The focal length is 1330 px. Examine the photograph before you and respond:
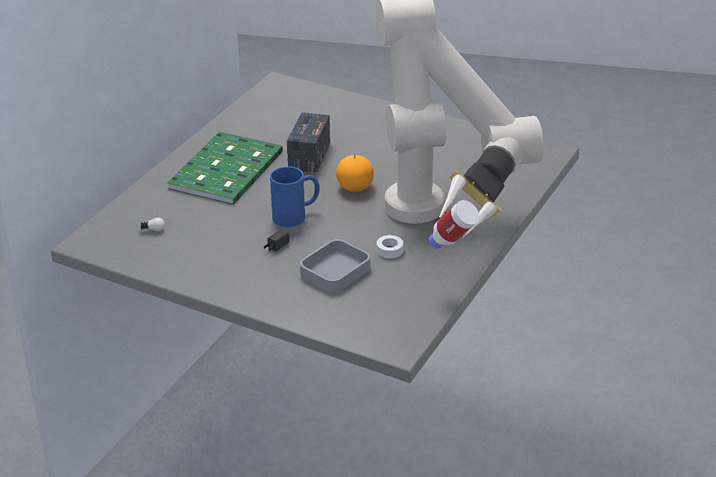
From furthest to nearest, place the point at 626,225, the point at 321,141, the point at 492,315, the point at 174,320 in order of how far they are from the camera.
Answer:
the point at 626,225 > the point at 492,315 > the point at 174,320 > the point at 321,141

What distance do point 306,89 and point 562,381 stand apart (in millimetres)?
1018

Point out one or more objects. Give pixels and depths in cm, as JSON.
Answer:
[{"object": "book", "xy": [225, 168], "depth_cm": 287.1}]

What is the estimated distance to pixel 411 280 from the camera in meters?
2.559

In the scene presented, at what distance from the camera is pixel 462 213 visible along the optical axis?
2.403 metres

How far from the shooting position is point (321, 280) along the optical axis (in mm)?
2528

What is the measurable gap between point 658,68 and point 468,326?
168.1cm

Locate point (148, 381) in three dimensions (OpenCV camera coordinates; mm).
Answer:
(-528, 361, 3335)

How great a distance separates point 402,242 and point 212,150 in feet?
1.794

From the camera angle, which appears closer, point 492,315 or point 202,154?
point 202,154

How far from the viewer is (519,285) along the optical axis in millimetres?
3790

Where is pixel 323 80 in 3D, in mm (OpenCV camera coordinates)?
(-126, -575, 4811)

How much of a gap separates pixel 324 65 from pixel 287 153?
208.3 cm

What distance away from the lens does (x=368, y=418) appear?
131.63 inches

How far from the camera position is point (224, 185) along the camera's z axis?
281.3 cm

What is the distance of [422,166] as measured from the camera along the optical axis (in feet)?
8.749

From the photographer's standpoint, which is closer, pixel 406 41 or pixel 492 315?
pixel 406 41

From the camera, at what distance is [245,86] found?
15.682ft
